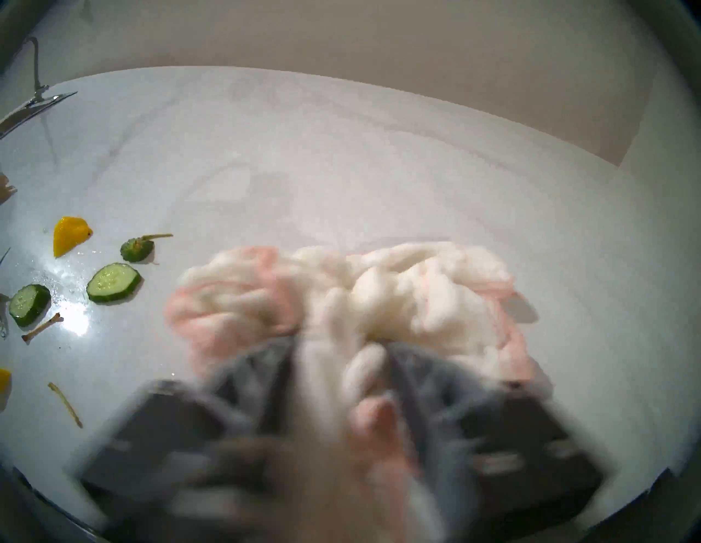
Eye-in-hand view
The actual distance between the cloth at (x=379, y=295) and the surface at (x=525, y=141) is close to 21.2 inches.
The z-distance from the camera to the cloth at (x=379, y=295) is 4.4 inches.
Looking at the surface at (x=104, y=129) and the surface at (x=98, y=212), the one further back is the surface at (x=104, y=129).
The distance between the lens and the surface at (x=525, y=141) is 17.9 inches.
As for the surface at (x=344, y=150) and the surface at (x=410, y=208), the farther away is the surface at (x=344, y=150).
